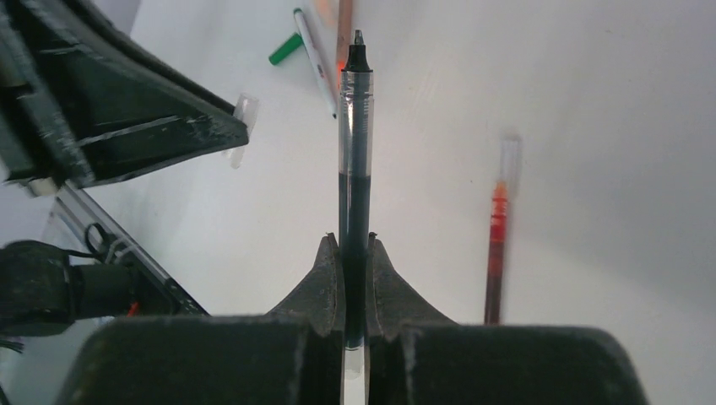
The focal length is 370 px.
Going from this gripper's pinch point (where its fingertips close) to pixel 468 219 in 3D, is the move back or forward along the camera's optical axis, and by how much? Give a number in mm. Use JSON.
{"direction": "forward", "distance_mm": 105}

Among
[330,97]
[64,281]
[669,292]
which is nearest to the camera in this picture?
[669,292]

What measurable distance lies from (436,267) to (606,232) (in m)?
0.107

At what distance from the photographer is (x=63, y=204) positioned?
60.8 centimetres

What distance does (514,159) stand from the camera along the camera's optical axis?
0.797 feet

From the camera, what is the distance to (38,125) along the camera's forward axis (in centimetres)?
15.5

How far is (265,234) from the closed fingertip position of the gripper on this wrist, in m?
0.225

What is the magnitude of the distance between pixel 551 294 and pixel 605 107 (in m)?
0.119

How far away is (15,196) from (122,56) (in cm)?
61.5

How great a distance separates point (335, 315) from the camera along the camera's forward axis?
0.074 metres

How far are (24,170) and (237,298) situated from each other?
0.236 metres

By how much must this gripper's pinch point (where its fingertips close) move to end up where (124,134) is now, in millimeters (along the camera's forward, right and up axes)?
(28, -115, 50)

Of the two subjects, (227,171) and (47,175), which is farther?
(227,171)

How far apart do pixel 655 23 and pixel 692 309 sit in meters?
0.163

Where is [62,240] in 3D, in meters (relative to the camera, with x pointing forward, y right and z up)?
(0.588, -0.487, -0.061)

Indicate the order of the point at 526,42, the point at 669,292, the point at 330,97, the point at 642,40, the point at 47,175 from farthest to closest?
1. the point at 330,97
2. the point at 526,42
3. the point at 642,40
4. the point at 669,292
5. the point at 47,175

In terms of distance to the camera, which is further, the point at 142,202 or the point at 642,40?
the point at 142,202

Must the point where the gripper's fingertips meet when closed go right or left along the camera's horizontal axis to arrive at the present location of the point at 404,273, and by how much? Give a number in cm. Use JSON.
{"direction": "right", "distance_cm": 3.4}

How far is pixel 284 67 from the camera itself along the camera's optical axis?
0.370m

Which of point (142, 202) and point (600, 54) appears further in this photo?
point (142, 202)

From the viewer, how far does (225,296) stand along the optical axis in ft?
1.225

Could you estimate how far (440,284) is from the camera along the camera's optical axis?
0.849 feet

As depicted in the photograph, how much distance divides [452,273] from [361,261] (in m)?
0.159

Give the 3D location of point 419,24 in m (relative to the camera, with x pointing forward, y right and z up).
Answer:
(0.295, 0.047, 0.146)

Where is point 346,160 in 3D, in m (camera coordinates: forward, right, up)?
(0.106, -0.004, 0.012)

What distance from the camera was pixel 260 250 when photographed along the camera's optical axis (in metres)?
0.356

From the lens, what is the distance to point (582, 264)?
0.216m
